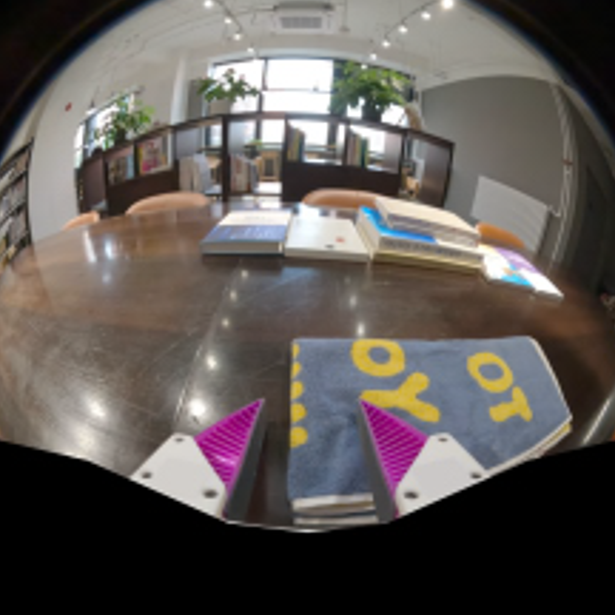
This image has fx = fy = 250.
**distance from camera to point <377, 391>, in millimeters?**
199

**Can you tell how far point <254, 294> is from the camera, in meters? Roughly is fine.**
0.33

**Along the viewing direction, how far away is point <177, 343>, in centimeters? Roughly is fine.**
25

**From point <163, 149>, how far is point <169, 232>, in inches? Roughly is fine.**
60

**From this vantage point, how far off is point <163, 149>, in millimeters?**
1368

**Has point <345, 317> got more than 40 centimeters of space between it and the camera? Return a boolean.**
false

